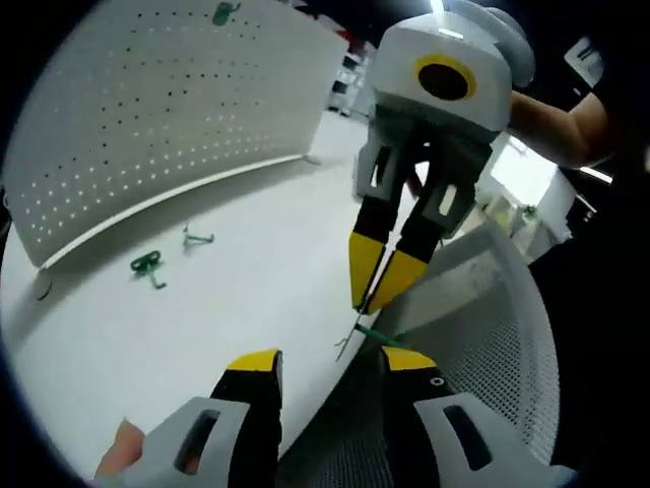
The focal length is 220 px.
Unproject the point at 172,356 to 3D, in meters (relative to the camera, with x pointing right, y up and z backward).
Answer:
(-0.147, -0.101, -0.145)

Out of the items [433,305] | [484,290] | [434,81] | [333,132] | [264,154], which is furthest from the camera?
[333,132]

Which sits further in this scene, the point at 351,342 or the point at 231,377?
the point at 351,342

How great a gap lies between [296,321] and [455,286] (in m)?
0.208

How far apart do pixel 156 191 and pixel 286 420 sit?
1.199 feet

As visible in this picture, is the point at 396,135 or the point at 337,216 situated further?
the point at 337,216

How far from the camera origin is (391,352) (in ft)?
0.325

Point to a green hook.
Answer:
(223, 11)

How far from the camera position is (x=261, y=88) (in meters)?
0.309

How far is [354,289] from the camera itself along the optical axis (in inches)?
5.05

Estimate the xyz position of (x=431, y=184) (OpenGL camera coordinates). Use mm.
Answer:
(59, 37, -111)

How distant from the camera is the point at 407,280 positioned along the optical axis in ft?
0.375

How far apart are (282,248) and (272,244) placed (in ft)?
0.051

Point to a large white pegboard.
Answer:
(151, 111)

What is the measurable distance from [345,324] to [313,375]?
0.074 metres

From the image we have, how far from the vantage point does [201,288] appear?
0.688ft

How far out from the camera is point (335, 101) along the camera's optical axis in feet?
11.429

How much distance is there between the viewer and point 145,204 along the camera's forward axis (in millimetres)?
255

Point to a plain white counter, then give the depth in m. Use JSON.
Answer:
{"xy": [234, 285], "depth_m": 0.229}

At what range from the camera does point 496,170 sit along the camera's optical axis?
3.606 m
